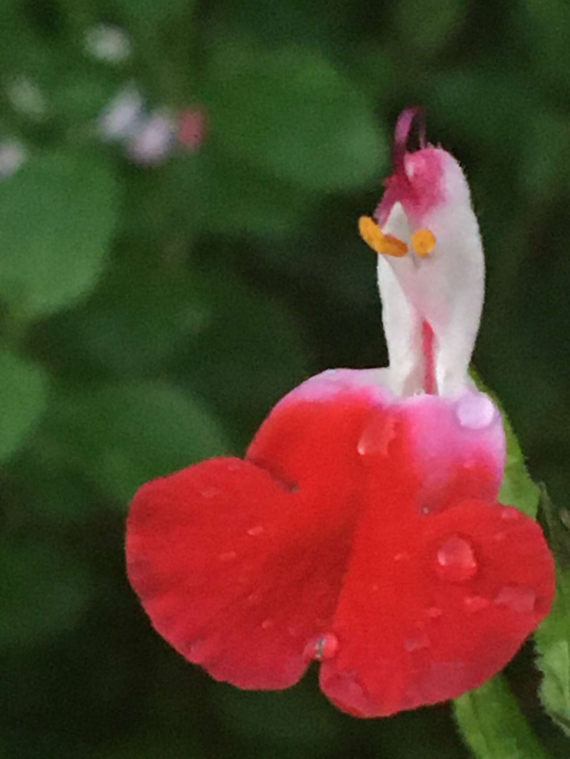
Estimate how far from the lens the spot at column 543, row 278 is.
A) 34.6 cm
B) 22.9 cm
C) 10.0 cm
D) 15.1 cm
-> D) 15.1 cm
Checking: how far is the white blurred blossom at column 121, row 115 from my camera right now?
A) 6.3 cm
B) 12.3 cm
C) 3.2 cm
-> B) 12.3 cm
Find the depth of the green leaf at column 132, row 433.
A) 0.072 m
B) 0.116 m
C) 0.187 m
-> B) 0.116 m
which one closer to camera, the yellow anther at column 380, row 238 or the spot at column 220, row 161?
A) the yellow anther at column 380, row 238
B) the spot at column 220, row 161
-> A) the yellow anther at column 380, row 238
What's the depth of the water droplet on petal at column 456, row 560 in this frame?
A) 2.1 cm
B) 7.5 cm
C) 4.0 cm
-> B) 7.5 cm
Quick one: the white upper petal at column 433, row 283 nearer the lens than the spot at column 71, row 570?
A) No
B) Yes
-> B) Yes
